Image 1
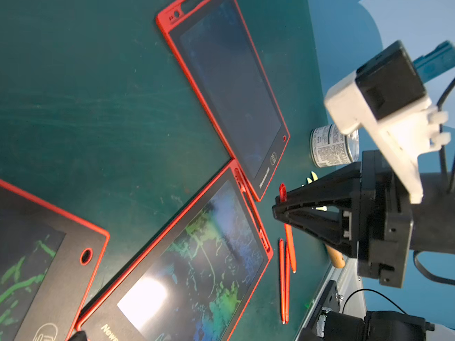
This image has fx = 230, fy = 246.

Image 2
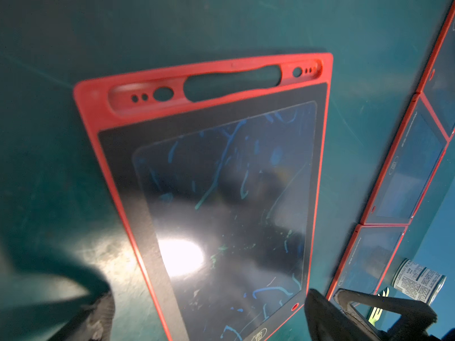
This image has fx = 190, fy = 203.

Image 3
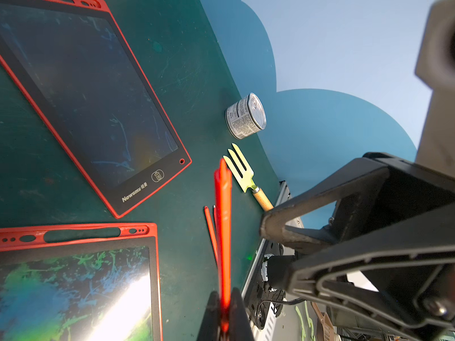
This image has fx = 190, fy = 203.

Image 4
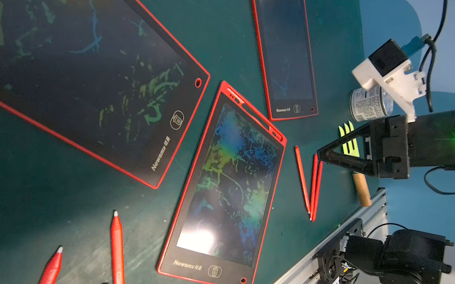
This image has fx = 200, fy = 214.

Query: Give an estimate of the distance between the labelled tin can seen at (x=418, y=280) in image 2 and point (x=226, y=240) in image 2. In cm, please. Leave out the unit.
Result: 52.8
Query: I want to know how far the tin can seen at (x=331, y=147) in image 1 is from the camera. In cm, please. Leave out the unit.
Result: 44.8
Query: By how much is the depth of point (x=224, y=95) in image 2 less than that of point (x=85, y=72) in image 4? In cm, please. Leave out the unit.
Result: 7.0
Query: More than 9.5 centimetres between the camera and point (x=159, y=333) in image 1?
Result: Yes.
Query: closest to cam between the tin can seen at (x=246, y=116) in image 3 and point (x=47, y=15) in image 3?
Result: point (x=47, y=15) in image 3
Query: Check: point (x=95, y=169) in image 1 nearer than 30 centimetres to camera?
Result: Yes.
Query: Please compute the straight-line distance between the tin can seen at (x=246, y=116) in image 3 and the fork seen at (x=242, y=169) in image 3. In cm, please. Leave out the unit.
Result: 10.2
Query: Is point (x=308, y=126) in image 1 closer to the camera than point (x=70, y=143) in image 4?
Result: No.
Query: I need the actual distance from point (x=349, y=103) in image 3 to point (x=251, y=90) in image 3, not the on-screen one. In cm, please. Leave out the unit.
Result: 24.2
